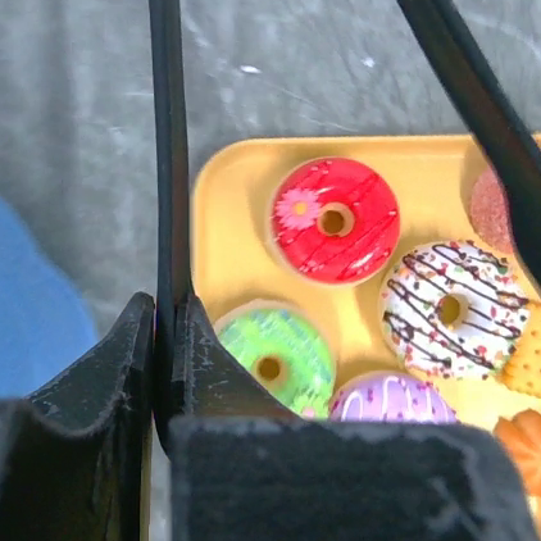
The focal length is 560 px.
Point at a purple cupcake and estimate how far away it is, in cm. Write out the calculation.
Position in the image: (385, 396)
Opposite edges: (335, 395), (443, 398)
Size in pixels = √((443 − 335)² + (398 − 395)²) = 108 px
Actual size ≈ 5.2 cm
Distance from the camera = focal length × actual size / size in pixels = 560 × 5.2 / 108 = 27.0 cm
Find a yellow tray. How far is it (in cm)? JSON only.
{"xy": [431, 167], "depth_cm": 30.2}
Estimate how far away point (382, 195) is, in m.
0.28
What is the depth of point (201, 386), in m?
0.09
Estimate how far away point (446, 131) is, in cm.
30.7
